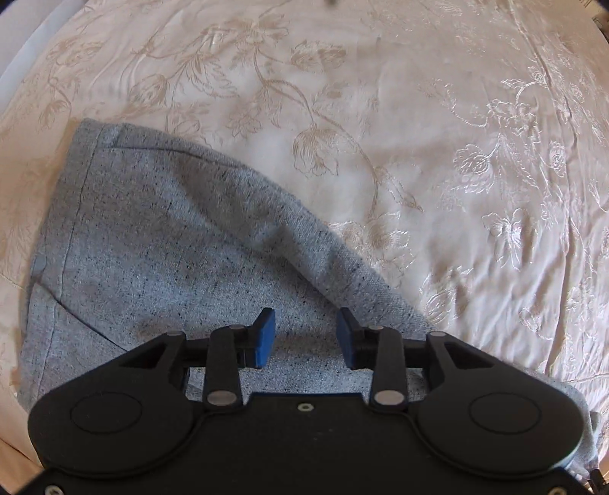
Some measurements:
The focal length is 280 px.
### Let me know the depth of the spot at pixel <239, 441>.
about 1.8 in

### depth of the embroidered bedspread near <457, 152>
about 8.5 in

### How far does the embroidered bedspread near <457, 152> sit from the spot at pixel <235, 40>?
about 9.7 in

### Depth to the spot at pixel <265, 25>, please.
about 9.2 in

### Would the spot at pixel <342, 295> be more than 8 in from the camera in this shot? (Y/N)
N

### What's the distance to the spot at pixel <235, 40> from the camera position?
about 9.0 in

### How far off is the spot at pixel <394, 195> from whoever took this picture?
about 8.1 in

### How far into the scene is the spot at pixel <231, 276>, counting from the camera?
about 7.3 in

